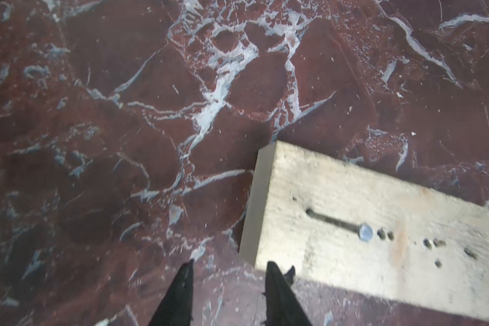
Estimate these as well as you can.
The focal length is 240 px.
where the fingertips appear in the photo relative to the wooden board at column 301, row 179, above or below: below
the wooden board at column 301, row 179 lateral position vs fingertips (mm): 51 right
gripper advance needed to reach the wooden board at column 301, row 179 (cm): 7
